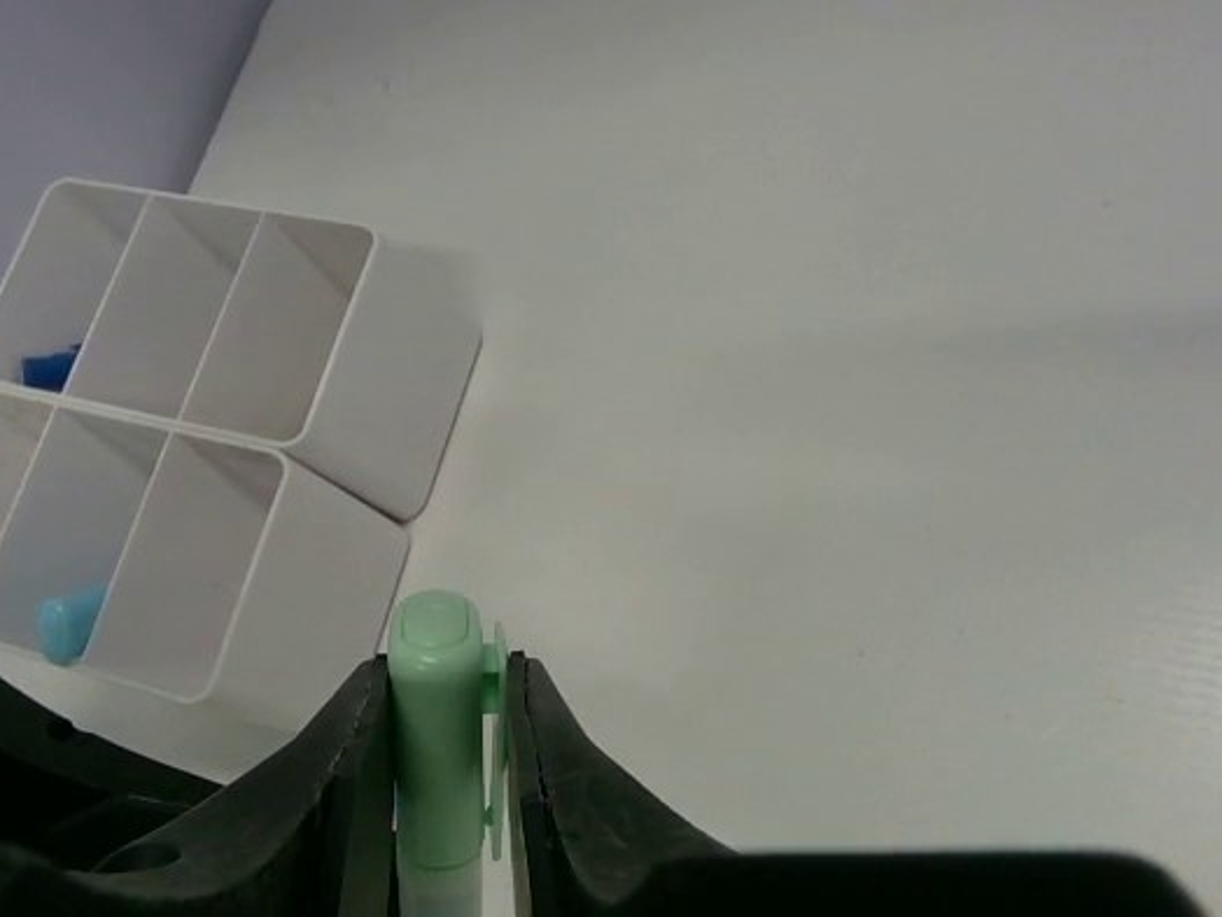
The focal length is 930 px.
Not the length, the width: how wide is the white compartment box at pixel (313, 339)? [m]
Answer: about 0.092 metres
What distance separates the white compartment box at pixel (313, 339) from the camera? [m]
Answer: about 0.383 metres
